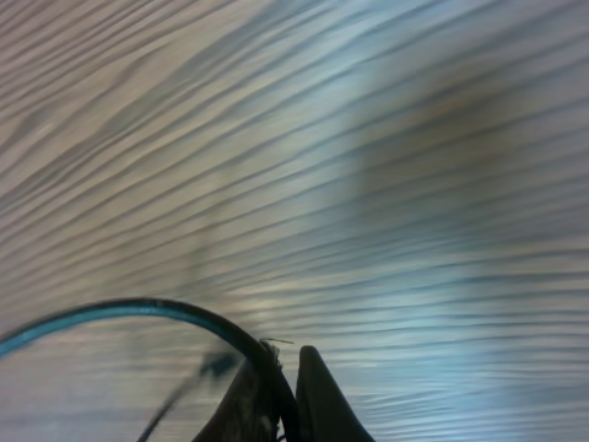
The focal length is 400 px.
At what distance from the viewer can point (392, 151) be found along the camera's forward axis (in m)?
0.159

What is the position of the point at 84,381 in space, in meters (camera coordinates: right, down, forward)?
(-0.145, 0.110, 0.273)

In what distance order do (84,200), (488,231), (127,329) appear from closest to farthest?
(488,231) < (84,200) < (127,329)

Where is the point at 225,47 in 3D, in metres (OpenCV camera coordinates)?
(-0.029, -0.072, 0.163)

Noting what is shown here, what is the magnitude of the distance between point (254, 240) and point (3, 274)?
18.3 cm

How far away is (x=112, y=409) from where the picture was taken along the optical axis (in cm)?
27.5

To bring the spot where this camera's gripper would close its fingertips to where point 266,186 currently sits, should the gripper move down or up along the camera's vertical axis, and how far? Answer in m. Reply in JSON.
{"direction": "up", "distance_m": 0.050}

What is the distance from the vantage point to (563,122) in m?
0.139

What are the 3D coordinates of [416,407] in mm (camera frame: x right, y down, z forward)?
(62, 94, 201)

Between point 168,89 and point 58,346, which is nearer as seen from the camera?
point 168,89

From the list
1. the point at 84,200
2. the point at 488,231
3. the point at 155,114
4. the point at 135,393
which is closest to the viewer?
the point at 488,231

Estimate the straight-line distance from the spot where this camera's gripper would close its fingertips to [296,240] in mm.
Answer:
95

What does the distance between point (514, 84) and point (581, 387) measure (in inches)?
5.28

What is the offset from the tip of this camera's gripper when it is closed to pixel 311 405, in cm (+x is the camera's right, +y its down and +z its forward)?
(0.3, -0.3, -2.8)

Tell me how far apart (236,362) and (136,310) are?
0.217 ft

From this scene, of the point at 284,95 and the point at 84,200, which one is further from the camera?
the point at 84,200

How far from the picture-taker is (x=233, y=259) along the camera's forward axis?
0.200 metres

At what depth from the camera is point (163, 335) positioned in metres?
0.234

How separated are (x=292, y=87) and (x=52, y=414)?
0.304 m

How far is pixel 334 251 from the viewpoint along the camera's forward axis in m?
0.183

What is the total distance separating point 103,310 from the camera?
0.241 metres

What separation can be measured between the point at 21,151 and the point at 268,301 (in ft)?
0.515

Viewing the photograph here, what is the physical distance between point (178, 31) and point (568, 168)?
16.2 centimetres

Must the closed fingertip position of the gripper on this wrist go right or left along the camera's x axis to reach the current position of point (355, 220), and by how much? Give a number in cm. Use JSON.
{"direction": "right", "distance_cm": 2.7}

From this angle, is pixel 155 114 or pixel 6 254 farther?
pixel 6 254

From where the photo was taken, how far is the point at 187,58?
17.0cm

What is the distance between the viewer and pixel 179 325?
0.747ft
